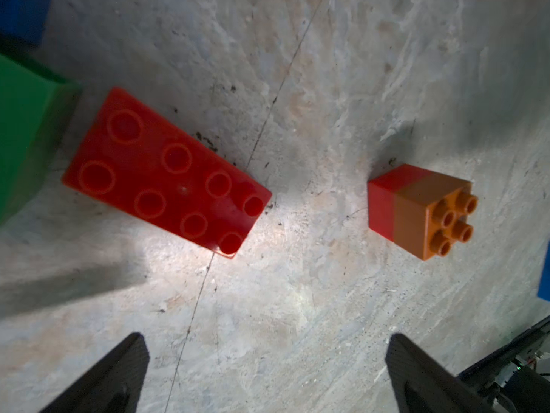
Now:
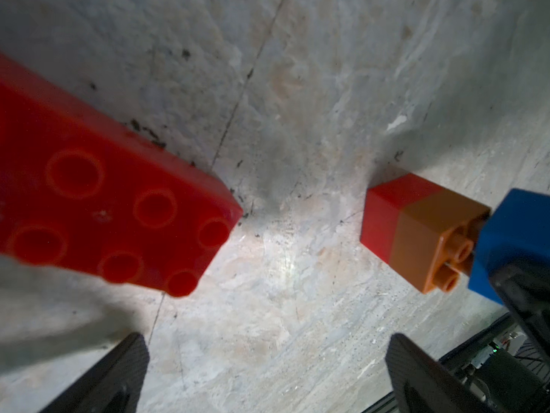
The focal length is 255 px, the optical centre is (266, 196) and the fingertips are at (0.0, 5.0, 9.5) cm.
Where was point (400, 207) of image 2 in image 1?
[395, 190]
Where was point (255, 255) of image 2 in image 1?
[278, 241]
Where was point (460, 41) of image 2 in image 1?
[433, 72]
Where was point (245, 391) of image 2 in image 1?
[269, 376]
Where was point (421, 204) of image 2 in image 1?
[412, 187]
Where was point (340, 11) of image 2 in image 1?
[336, 56]
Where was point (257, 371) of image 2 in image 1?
[279, 355]
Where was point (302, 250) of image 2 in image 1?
[316, 239]
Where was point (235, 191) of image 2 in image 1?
[264, 185]
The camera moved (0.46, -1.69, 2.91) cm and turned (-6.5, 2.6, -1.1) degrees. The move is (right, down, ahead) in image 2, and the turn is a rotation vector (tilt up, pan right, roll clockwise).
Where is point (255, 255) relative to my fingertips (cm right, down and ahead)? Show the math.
In image 1: (278, 241)
Lens distortion: small
Corrected for the turn = (278, 241) rotated by (6.5, -2.6, 1.1) degrees = (266, 212)
Shift in y = 212 − 255 = -43 px
Pixels from centre = 212 − 196 = 16 px
Depth = (focal length × move down − pixels from centre × move ahead) ÷ shift = (255 × (-1.69) − 16 × 2.91) ÷ (-43) = (-430.95 − 46.56) ÷ (-43) = -477.51 ÷ (-43) = 11.1 cm
Right of the camera ≈ -0.5 cm
Down from the camera ≈ 2.4 cm
From the fingertips = (right, down, depth) − fingertips = (-0.5, 2.4, 11.1) − (0.0, 5.0, 9.5) = (-0.5, -2.6, 1.6) cm
Would closing now pinch that exact spot? no
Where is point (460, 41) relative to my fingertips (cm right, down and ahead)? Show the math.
In image 1: (433, 72)
Lens distortion: small
Corrected for the turn = (433, 72) rotated by (6.5, -2.6, 1.1) degrees = (429, 42)
Shift in x = 429 − 460 = -31 px
Pixels from centre = 429 − 266 = 163 px
Depth = (focal length × move right − pixels from centre × move ahead) ÷ shift = (255 × 0.46 − 163 × 2.91) ÷ (-31) = (117.3 − 474.33) ÷ (-31) = -357.03 ÷ (-31) = 11.5 cm
Right of the camera ≈ 8.8 cm
Down from the camera ≈ -6.6 cm
From the fingertips = (right, down, depth) − fingertips = (8.8, -6.6, 11.5) − (0.0, 5.0, 9.5) = (8.8, -11.6, 2.0) cm
Would closing now pinch that exact spot? no
